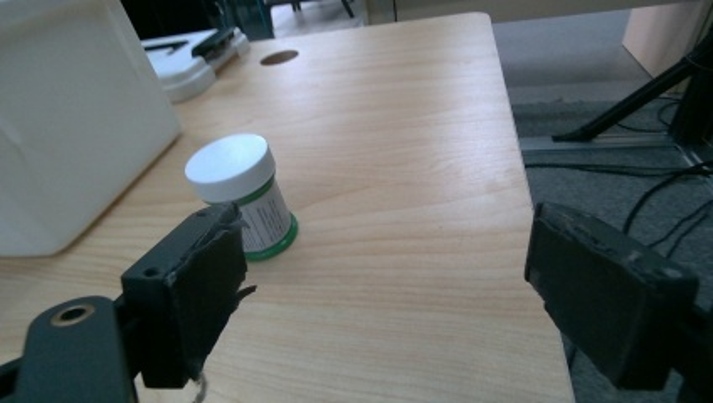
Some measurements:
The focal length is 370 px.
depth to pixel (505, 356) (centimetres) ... 13
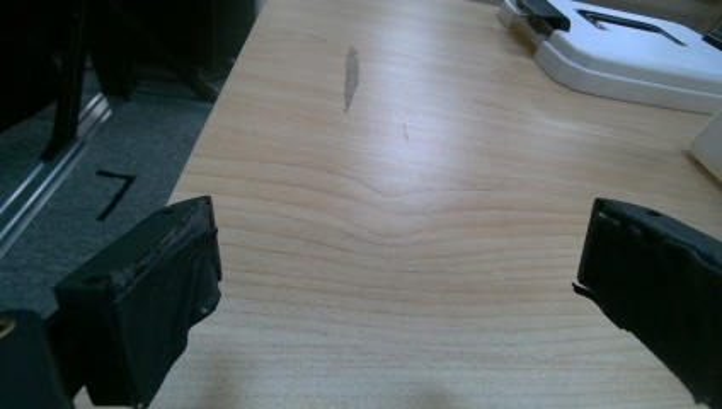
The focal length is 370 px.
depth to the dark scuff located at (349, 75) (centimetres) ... 23
